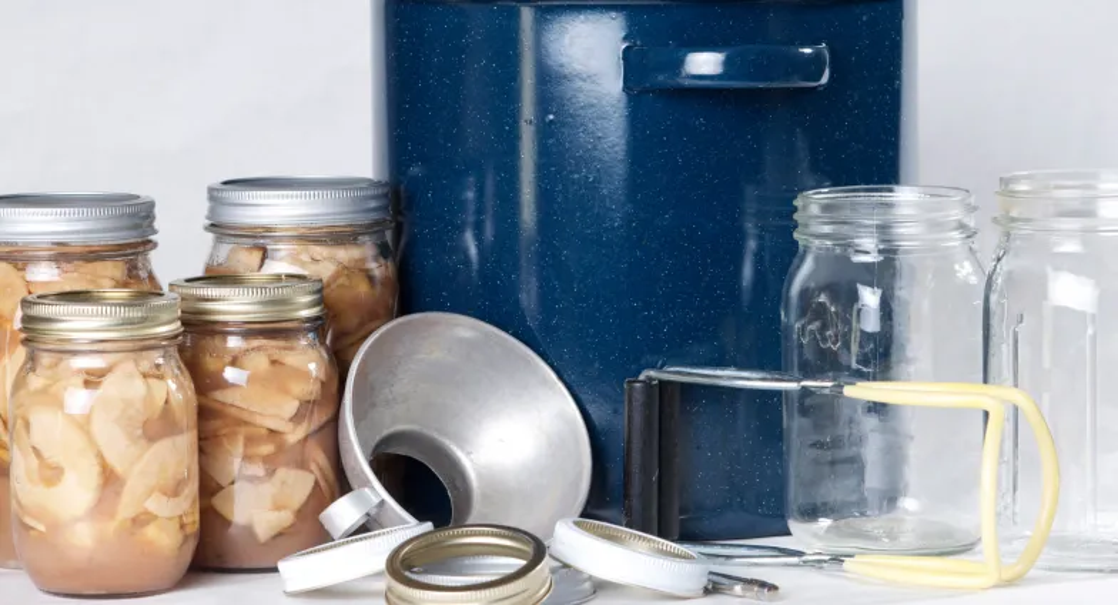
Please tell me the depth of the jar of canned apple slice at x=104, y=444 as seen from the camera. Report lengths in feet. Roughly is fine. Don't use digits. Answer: four feet
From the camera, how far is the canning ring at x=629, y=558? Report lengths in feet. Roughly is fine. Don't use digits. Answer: four feet
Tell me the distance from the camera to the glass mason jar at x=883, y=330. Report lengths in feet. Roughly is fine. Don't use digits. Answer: four feet
